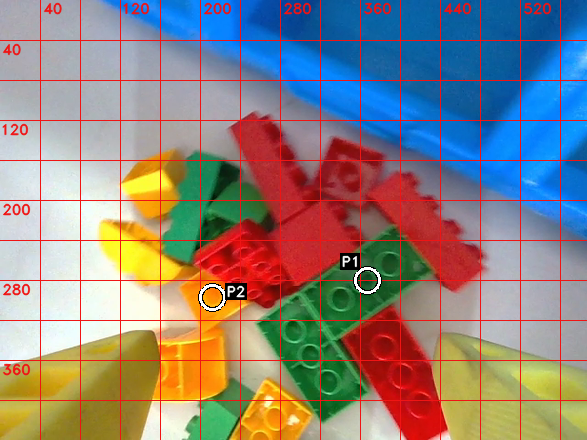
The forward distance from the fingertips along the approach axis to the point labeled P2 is 3.9 inches.
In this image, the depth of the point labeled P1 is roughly 7.6 inches.
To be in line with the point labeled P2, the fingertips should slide 1.9 inches to the left.
